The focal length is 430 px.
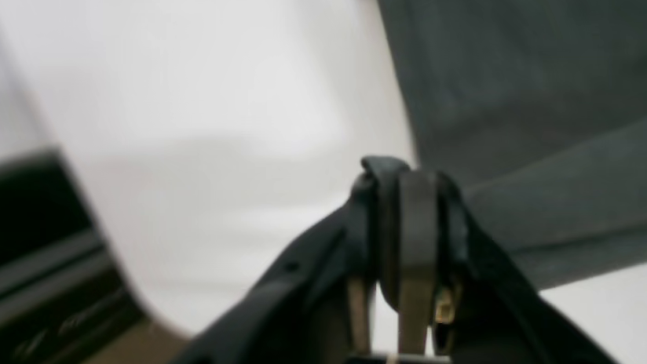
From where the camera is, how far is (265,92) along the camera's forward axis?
0.235 metres

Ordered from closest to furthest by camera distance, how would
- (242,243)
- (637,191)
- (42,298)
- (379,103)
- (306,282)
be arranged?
(306,282) → (637,191) → (379,103) → (242,243) → (42,298)

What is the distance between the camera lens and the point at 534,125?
16.0cm

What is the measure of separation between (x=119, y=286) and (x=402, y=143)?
1087 mm

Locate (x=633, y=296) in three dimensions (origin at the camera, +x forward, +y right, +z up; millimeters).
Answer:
(159, 132, -48)

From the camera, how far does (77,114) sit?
311mm

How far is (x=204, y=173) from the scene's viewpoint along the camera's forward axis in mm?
277

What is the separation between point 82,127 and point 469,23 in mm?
258

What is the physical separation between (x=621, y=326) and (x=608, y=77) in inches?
4.27

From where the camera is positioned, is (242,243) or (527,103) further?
(242,243)

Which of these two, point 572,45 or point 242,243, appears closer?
point 572,45

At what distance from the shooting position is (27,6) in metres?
0.293

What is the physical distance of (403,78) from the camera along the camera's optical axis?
0.188m

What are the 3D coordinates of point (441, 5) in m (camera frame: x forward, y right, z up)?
(0.171, 0.047, 0.070)

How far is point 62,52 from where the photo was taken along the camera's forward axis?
29.6 cm

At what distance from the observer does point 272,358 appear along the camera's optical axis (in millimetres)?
67

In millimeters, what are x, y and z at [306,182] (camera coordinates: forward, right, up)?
(239, -8, -1)

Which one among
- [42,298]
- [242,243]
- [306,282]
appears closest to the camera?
[306,282]

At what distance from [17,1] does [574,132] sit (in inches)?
12.46

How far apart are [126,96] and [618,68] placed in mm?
266

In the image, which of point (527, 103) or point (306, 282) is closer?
point (306, 282)

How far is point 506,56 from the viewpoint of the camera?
0.538ft

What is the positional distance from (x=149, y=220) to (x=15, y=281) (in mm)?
761
